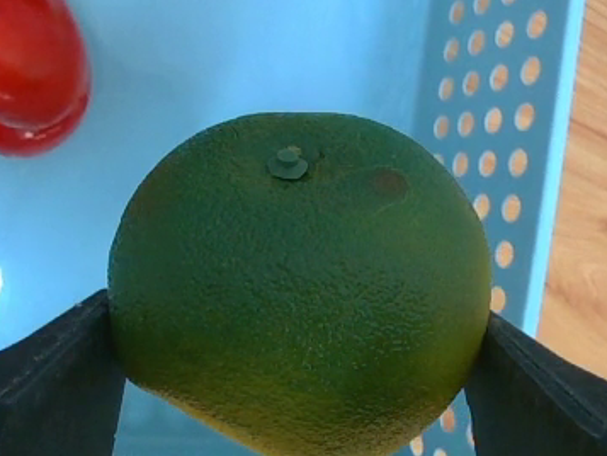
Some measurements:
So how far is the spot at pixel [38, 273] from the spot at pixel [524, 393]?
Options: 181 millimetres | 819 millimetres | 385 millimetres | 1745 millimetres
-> 181 millimetres
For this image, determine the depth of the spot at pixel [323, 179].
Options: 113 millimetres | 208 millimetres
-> 113 millimetres
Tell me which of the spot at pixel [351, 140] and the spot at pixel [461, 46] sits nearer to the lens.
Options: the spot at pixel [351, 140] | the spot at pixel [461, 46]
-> the spot at pixel [351, 140]
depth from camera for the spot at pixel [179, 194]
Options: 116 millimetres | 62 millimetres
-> 116 millimetres
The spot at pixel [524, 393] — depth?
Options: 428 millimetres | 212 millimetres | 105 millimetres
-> 105 millimetres
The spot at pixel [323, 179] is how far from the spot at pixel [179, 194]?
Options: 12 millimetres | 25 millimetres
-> 25 millimetres
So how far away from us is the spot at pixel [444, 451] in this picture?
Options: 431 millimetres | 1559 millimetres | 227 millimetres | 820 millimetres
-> 227 millimetres
